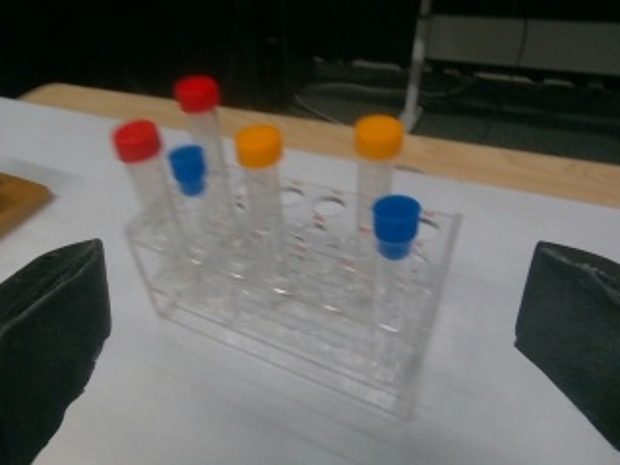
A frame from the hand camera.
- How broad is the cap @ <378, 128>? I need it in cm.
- 1.9 cm or so.
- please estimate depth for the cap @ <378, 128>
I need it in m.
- Roughly 0.178 m from the viewpoint.
